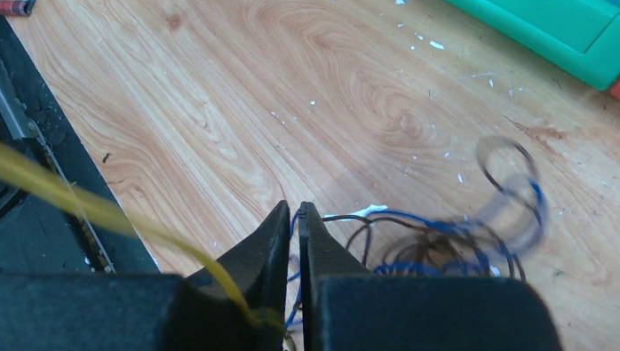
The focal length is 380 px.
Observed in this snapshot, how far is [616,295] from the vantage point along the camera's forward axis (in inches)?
6.28

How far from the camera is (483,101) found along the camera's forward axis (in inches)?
7.81

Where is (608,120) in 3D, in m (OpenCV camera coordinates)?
(0.141, -0.026, 0.177)

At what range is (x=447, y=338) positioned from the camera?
31 mm

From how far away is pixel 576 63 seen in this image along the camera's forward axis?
0.521 feet

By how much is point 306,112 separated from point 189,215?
0.319 feet

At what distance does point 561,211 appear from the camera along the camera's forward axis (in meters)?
0.174

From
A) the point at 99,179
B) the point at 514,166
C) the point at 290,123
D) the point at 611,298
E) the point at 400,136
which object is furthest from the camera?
the point at 99,179

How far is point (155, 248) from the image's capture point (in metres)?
0.242

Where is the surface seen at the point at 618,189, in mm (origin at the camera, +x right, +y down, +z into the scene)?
(138, 6, 169)

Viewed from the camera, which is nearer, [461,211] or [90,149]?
[461,211]

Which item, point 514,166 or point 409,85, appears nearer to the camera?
point 514,166

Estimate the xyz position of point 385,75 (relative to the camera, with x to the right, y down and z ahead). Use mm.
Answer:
(44, -59, 221)

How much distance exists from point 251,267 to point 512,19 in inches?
6.50

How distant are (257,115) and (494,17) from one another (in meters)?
0.143

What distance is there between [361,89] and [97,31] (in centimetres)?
24.4

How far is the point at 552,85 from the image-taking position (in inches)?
7.44

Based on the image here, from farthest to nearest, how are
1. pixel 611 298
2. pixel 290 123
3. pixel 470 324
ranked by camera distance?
pixel 290 123 > pixel 611 298 > pixel 470 324

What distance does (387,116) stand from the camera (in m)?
0.214

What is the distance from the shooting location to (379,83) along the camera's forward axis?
0.221m

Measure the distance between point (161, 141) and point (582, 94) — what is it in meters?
0.251

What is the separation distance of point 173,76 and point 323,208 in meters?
0.154

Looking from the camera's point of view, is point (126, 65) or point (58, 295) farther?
point (126, 65)
